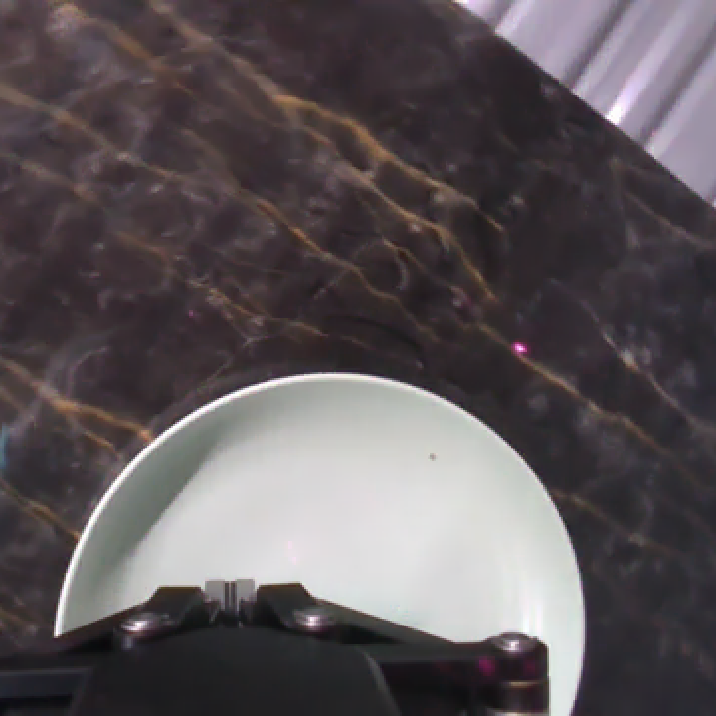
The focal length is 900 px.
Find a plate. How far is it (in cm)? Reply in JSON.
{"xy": [331, 484], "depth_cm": 35.1}
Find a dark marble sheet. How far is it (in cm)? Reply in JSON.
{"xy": [16, 219], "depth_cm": 33.5}
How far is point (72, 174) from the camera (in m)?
0.337
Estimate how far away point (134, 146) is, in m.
0.340
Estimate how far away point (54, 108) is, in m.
0.335
